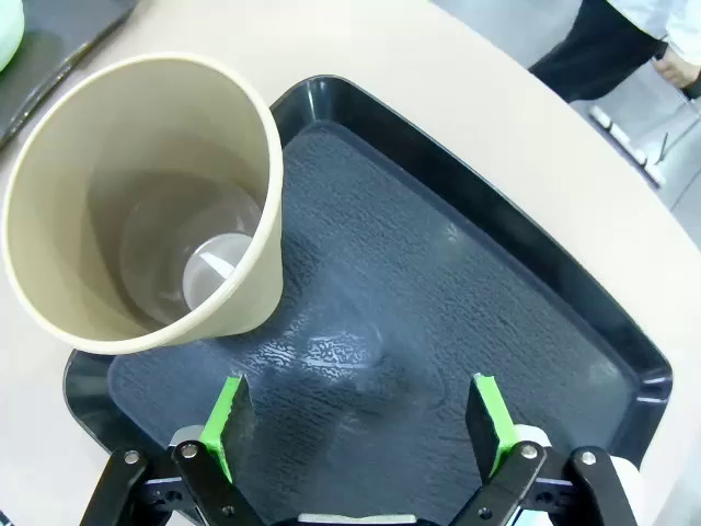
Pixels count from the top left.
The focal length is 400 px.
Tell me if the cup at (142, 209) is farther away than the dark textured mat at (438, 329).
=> no
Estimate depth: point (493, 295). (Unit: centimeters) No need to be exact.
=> It's roughly 27 centimeters from the lens.
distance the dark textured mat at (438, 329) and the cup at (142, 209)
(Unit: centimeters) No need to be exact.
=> 19 centimeters or so.
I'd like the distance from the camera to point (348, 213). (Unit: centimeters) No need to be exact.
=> Roughly 26 centimeters.
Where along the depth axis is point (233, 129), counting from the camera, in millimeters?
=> Around 129 millimeters.
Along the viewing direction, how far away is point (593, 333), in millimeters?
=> It's roughly 277 millimeters from the lens.
